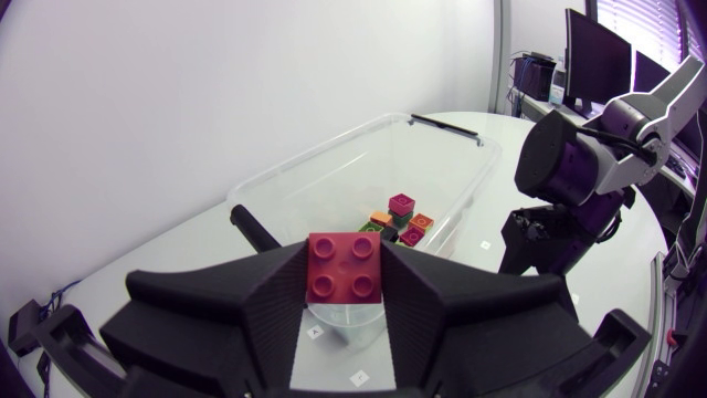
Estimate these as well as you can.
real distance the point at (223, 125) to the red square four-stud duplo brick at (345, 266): 48.1 cm
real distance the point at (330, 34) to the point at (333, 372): 66.3 cm
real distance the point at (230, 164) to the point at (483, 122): 80.4 cm
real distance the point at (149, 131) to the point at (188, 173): 12.7 cm
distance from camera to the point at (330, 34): 54.6 cm
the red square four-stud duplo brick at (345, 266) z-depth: 9.7 cm
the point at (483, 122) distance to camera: 76.8 cm
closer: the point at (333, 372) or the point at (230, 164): the point at (333, 372)
